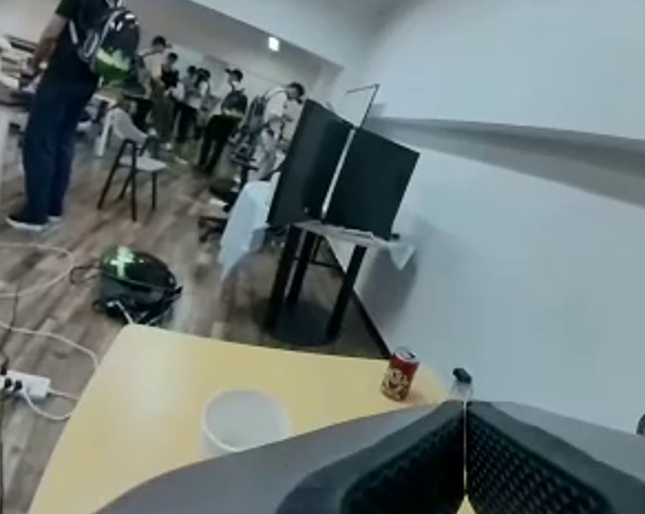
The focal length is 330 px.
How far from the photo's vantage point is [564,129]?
0.865 meters

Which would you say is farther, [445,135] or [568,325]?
[445,135]

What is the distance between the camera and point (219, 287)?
2.348 meters

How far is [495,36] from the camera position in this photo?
1.395 meters

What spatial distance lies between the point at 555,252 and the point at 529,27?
1116 mm

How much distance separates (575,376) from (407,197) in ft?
5.363

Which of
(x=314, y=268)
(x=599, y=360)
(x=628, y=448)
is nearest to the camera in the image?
(x=628, y=448)

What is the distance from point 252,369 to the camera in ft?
1.974

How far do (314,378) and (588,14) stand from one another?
1.552m

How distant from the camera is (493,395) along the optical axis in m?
1.131

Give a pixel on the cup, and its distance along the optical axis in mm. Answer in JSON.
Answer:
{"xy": [244, 422], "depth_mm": 413}

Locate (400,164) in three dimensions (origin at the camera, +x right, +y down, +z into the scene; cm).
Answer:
(36.3, -45.7, 157.6)

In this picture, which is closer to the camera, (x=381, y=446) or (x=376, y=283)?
(x=381, y=446)

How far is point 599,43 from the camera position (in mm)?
760

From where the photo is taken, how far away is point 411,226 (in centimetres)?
206.8

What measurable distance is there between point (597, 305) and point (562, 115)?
0.688m

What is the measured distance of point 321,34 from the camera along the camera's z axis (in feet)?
13.237

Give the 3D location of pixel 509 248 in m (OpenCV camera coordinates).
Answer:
(0.752, -0.031, 1.218)
